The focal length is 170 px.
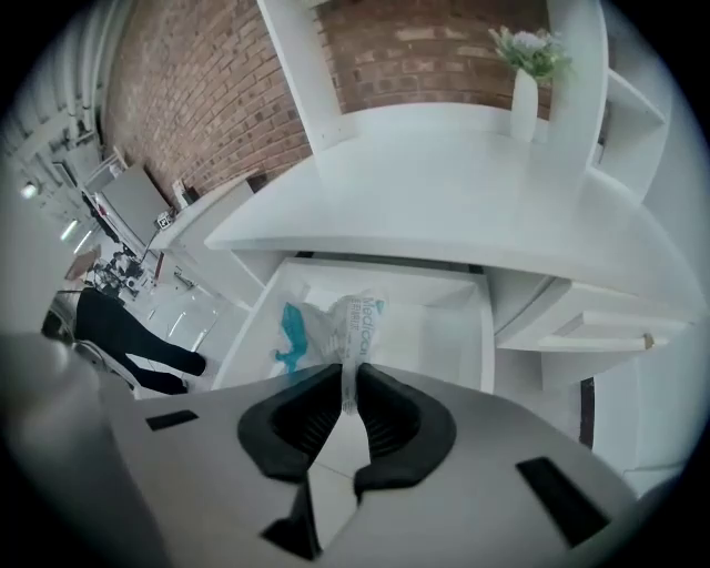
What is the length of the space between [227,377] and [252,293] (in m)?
0.76

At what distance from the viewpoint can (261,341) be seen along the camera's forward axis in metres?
0.24

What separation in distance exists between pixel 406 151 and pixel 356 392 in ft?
1.15

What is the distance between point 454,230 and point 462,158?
0.634 ft

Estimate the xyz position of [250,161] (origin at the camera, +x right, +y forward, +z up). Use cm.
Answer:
(-56.1, 71.5, 64.3)

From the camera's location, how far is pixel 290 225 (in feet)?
0.54

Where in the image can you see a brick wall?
[201, 90]

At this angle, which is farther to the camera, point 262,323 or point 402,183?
point 262,323

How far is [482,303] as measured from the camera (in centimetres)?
17.7

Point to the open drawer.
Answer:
(433,334)

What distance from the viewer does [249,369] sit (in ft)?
0.72

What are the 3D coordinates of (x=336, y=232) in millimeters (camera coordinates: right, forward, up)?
(-14, 141, 41)

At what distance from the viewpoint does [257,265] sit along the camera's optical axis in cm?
27.1

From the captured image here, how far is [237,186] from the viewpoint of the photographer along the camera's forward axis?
0.66 m

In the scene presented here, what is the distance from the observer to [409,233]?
0.12 m

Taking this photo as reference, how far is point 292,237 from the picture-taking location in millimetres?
153

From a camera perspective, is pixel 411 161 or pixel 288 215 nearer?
pixel 288 215

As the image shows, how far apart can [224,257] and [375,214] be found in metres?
0.81

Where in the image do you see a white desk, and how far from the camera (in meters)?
(466,190), 0.146 meters
